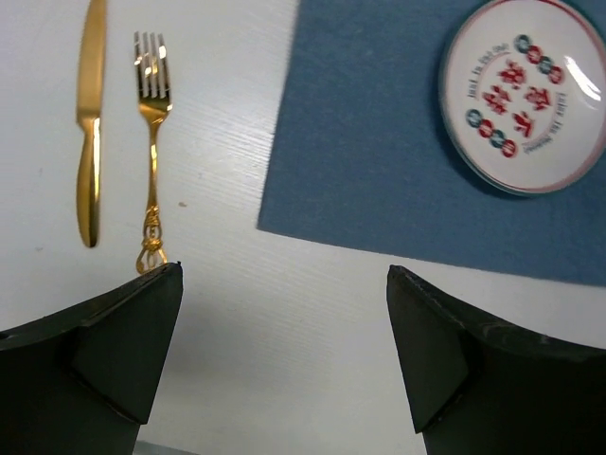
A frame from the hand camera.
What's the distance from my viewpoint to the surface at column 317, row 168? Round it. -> 13 inches.
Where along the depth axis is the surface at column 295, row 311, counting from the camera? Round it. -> 14 inches.
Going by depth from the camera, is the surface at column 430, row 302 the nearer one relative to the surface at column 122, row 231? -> Yes.
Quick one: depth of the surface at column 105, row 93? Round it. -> 12 inches.
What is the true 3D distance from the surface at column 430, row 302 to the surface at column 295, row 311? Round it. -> 10 inches.
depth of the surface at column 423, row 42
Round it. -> 14 inches.
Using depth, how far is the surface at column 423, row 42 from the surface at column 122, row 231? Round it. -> 13 inches.
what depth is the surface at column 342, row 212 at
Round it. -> 14 inches.
